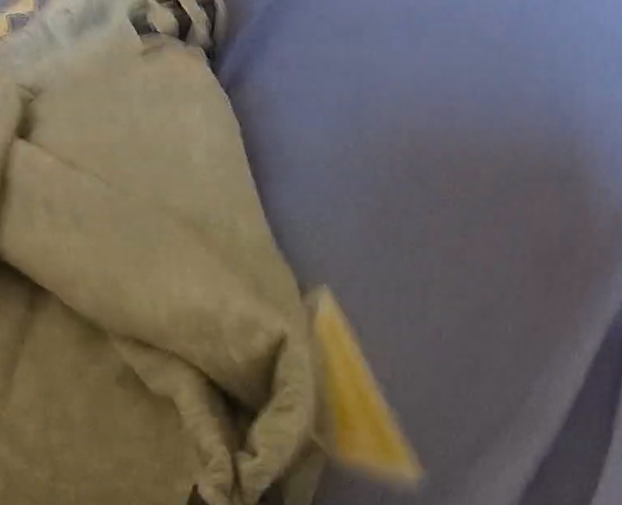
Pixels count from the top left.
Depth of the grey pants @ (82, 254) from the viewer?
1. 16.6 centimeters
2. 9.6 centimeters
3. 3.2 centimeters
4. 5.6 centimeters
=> 1.
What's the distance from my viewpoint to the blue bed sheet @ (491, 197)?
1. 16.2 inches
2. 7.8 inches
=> 2.
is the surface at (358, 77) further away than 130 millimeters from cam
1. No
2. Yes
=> 2.
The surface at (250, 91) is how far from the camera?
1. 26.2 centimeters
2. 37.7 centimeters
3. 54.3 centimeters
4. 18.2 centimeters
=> 1.
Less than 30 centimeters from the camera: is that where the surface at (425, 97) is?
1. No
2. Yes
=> 2.
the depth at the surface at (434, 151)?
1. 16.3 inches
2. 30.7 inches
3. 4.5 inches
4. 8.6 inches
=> 4.
